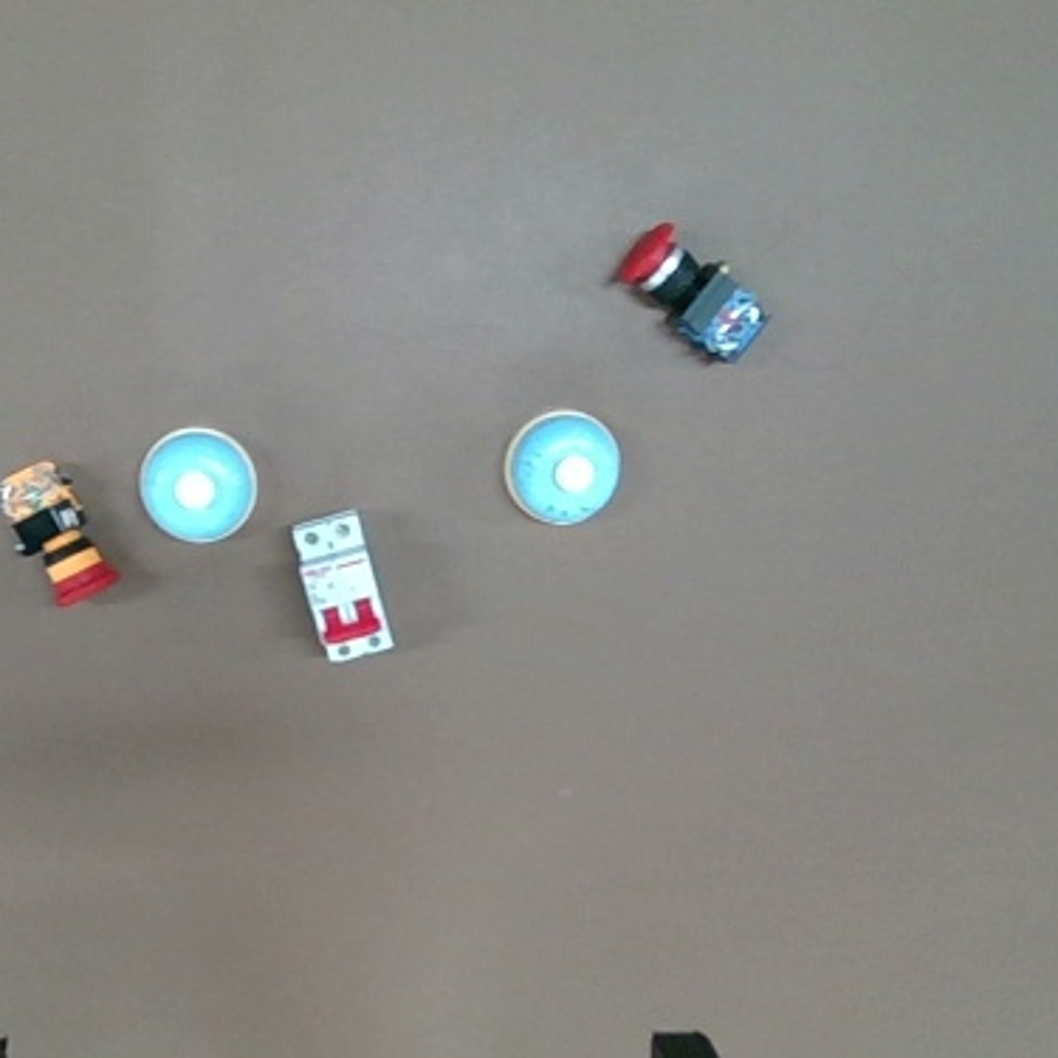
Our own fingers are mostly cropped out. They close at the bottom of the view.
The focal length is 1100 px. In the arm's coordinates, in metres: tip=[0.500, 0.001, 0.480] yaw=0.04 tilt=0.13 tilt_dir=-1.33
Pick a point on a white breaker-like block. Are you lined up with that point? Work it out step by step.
White breaker-like block: at (348, 610)
Where the gripper would land: (350, 579)
Offset right in the image ~ -0.002 m
Offset up in the image ~ -0.017 m
Image right, in the arm's axes = (cos(yaw), sin(yaw)) = (cos(0.04), sin(0.04)) = (0.999, 0.040)
Image up, in the arm's axes = (-sin(yaw), cos(yaw)) = (-0.040, 0.999)
Move = offset right * image right + offset up * image up = -0.002 * (0.999, 0.040) + (-0.017) * (-0.040, 0.999) = (-0.001, -0.017) m
Target = tip + move = (0.500, 0.001) + (-0.001, -0.017) = (0.499, -0.016) m
Length of the move = sqrt((-0.001)**2 + (-0.017)**2) = 0.017 m
Lined up (within 0.02 m)? 0.017 < 0.02, so yes
